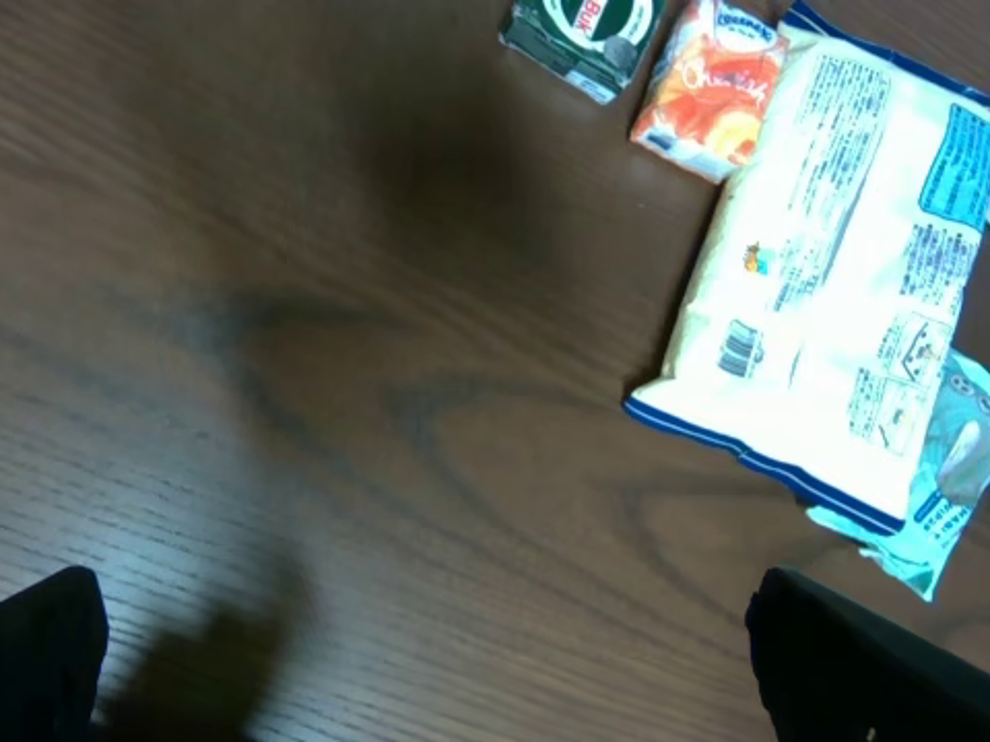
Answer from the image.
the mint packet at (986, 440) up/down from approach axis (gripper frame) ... down: 10.5 centimetres
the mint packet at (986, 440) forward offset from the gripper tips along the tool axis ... 21.4 centimetres
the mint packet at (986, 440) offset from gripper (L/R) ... right: 28.5 centimetres
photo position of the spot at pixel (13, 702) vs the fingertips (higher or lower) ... lower
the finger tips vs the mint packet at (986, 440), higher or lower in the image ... lower
